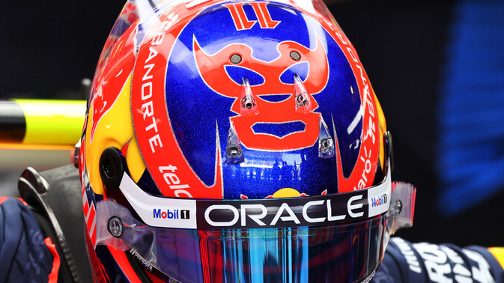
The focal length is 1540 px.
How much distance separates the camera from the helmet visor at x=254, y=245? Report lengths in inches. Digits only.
50.5

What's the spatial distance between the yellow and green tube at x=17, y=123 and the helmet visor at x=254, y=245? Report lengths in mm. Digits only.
361

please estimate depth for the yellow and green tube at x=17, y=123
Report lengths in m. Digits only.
1.530

